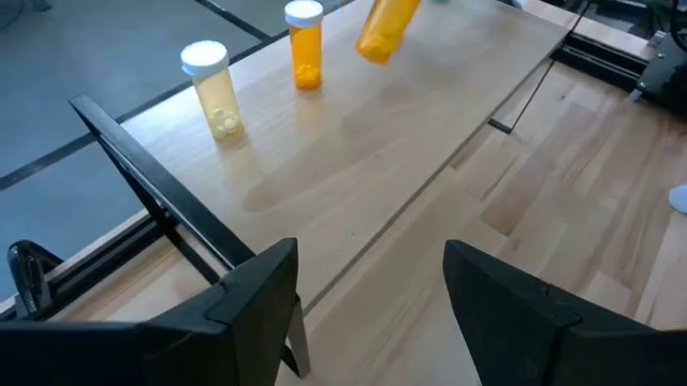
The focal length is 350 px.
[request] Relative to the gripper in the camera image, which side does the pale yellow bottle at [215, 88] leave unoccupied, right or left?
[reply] right
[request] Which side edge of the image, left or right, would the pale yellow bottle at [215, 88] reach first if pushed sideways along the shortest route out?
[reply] left
